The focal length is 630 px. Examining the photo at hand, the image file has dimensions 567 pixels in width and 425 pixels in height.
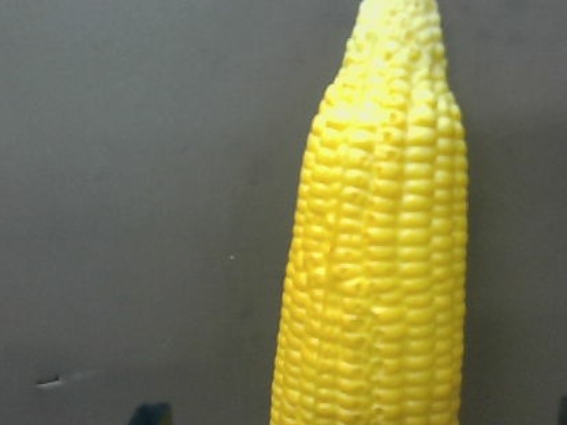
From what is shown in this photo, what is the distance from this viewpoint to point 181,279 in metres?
0.20

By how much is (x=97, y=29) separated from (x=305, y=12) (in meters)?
0.06

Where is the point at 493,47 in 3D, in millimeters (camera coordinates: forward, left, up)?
(166, -57, 45)

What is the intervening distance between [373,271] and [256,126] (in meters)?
0.06

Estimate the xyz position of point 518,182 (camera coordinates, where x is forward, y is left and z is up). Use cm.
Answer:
(17.4, -6.6, 0.8)

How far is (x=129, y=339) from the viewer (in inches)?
8.34

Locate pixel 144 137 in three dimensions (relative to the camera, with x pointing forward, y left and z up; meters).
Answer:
(0.193, 0.042, 0.023)

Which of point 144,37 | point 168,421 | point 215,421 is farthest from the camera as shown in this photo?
point 215,421

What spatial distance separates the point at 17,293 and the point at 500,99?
6.53 inches

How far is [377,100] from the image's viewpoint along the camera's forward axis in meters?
0.14

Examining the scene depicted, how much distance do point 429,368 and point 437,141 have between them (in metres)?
0.05

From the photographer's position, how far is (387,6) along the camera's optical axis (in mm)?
146

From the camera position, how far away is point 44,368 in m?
0.22

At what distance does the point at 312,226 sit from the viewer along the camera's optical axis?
0.15 metres

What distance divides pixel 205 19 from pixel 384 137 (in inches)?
2.77

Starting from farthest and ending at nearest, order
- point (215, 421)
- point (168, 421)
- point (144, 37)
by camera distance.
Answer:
point (215, 421) > point (144, 37) > point (168, 421)

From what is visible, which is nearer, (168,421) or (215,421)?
(168,421)

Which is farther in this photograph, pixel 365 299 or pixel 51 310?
pixel 51 310

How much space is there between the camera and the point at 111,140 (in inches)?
7.71

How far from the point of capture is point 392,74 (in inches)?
5.68

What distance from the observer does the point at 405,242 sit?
14.4 centimetres

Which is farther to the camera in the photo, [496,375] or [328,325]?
[496,375]

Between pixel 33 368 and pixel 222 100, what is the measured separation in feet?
0.38
